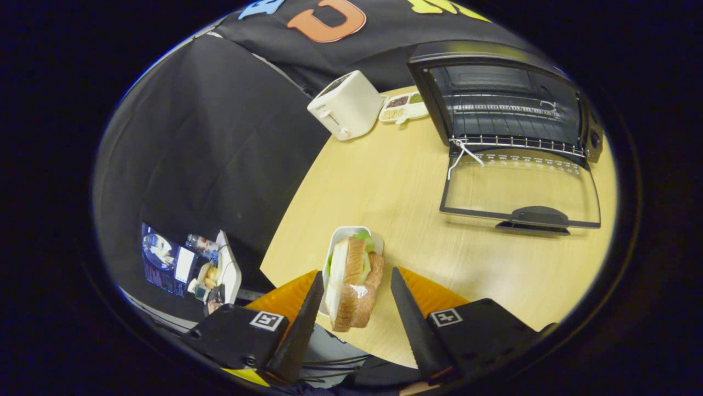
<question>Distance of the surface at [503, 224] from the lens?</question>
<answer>Looks like 16.0 cm.</answer>
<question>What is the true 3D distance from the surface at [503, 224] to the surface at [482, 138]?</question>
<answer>Just about 15.1 cm.</answer>
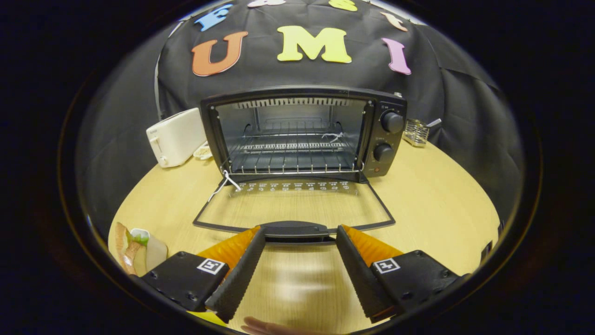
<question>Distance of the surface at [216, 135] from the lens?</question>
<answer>Looks like 22.0 cm.</answer>
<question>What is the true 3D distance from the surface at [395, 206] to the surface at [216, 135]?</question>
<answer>Just about 34.0 cm.</answer>
